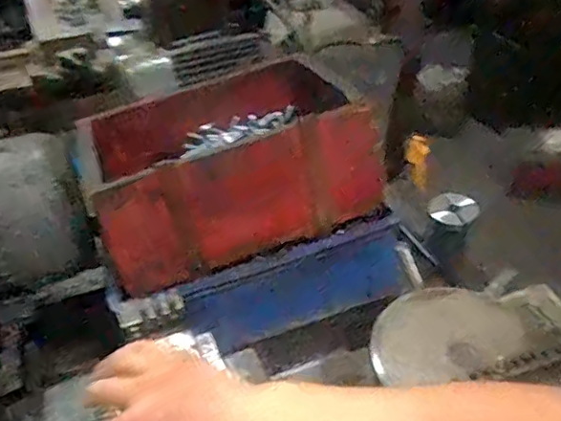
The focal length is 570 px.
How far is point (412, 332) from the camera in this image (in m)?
0.607

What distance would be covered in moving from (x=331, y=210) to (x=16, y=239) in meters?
0.393

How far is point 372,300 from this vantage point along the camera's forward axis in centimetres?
82.5

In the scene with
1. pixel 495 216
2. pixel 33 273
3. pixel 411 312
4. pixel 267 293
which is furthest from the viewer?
pixel 495 216

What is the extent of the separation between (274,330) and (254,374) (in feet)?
0.610

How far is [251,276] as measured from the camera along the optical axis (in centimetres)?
76.6

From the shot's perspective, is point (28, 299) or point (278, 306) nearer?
point (28, 299)

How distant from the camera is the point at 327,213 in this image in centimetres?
76.6

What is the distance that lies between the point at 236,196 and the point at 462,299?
291mm

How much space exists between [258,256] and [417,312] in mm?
231

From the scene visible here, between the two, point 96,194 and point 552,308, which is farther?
point 552,308

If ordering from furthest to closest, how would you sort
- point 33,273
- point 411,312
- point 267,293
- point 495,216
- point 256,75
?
point 495,216 > point 256,75 > point 267,293 > point 33,273 > point 411,312

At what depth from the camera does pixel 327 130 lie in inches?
27.82

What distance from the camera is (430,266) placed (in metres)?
0.895

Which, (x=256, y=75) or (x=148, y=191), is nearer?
(x=148, y=191)

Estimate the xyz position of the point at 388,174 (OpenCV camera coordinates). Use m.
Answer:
(0.205, -0.068, 1.090)

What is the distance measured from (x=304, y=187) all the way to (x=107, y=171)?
0.295m

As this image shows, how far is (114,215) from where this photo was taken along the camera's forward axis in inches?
25.65

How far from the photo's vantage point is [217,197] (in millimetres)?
701

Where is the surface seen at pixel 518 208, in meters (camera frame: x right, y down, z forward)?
(0.502, -0.005, 1.217)

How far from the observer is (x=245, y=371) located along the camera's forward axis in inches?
23.77

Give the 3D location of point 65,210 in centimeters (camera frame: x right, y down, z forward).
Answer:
(-26.2, -0.1, 69.4)

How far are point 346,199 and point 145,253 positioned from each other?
0.886ft
